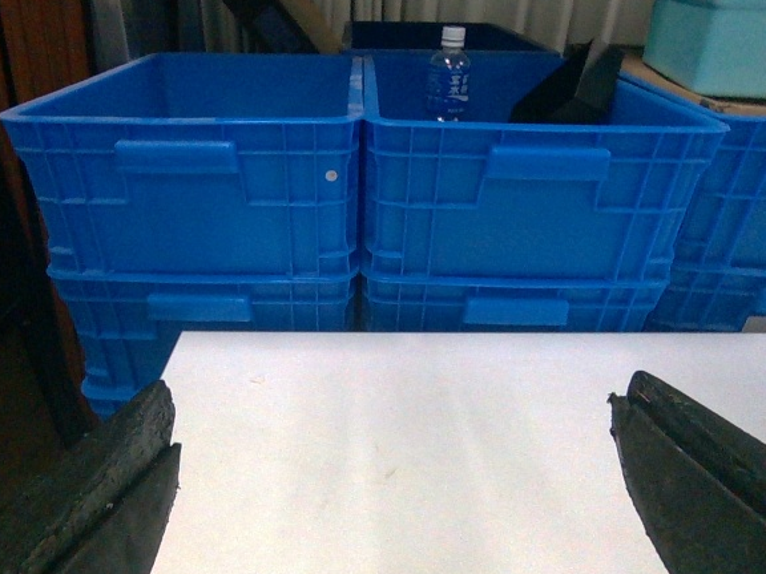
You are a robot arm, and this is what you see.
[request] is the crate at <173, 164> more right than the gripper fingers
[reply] no
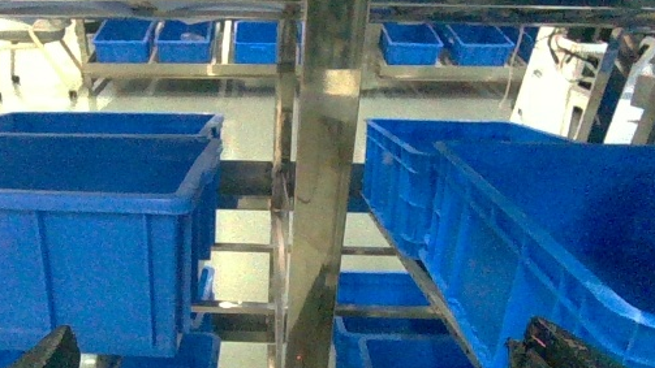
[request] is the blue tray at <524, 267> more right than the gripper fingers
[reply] yes
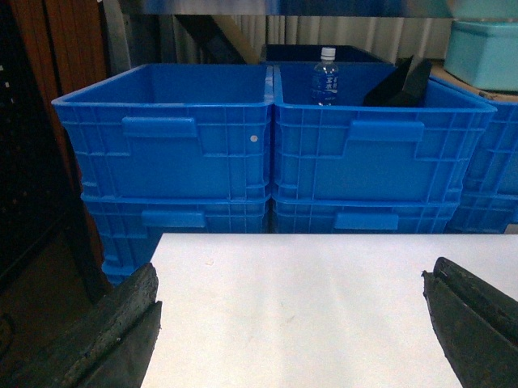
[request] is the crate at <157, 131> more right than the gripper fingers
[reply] no
